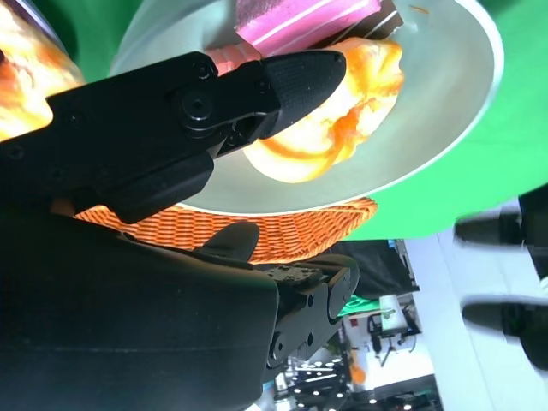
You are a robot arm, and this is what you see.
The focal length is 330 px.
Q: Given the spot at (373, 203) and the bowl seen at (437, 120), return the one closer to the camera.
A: the bowl seen at (437, 120)
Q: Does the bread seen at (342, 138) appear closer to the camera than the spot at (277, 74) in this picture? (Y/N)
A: N
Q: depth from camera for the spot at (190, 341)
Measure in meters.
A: roughly 0.061 m
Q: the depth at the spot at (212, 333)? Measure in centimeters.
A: roughly 6.4 cm
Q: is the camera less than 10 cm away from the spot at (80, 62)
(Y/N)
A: N
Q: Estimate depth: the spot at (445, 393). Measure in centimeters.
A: roughly 239.6 cm
